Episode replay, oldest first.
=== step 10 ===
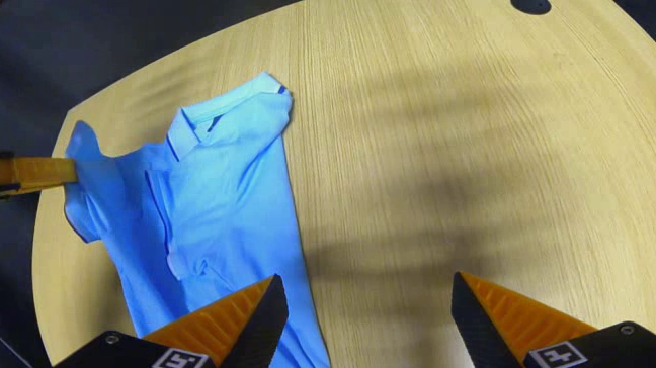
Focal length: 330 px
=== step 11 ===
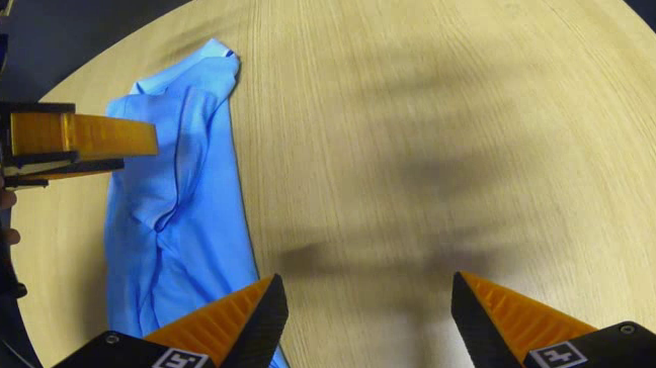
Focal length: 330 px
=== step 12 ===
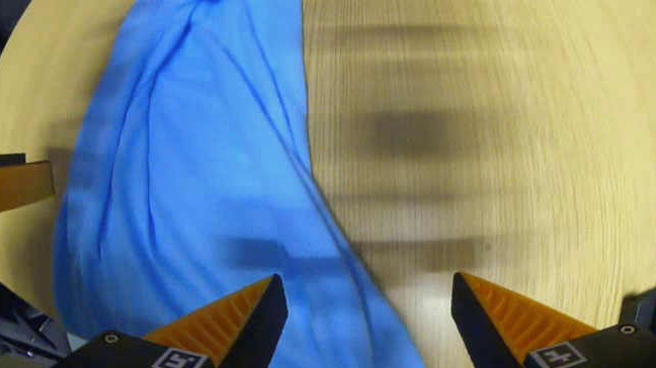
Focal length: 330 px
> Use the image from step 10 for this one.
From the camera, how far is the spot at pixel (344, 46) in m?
0.368 meters
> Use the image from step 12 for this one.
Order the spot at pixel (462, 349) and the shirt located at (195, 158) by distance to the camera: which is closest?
The spot at pixel (462, 349)
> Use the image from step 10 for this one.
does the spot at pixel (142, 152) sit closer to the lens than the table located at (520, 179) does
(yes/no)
No
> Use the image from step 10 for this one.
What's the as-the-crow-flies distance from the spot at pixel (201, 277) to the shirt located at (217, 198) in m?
0.095 meters
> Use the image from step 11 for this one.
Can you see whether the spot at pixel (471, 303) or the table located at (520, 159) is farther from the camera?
The table located at (520, 159)
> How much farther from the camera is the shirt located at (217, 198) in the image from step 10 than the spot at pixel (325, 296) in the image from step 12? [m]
0.148 meters
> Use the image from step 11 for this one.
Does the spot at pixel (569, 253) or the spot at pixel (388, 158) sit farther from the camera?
The spot at pixel (388, 158)
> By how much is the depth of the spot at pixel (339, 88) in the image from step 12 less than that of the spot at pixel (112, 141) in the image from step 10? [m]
0.273 meters
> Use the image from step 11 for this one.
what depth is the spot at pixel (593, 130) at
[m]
0.187 meters
